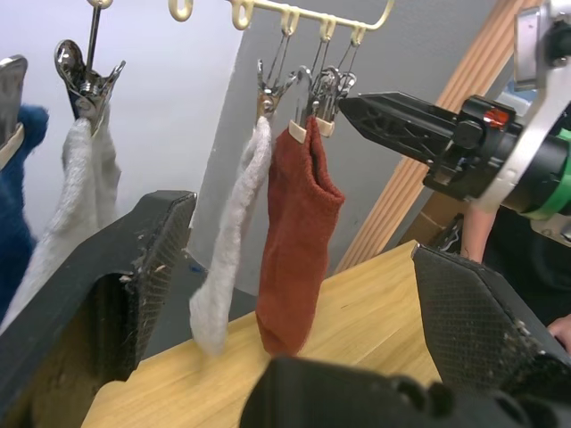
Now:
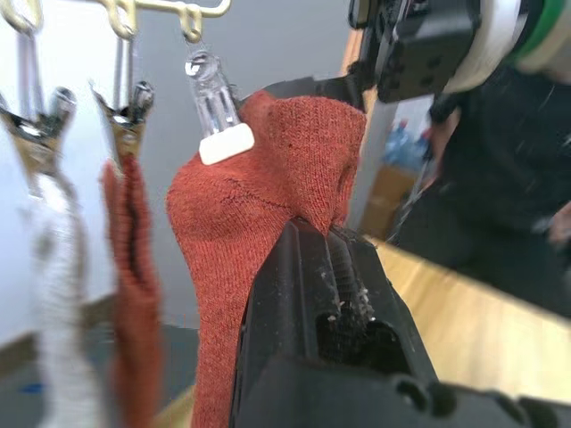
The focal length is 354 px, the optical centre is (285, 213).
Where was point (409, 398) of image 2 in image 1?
on the gripper
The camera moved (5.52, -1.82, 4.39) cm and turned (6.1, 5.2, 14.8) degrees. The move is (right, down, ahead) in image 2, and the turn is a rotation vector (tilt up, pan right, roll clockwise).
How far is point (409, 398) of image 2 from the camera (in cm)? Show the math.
Same point in image 1: it moves with the camera, so can't triangulate
Depth by eye ≈ 5.1 cm
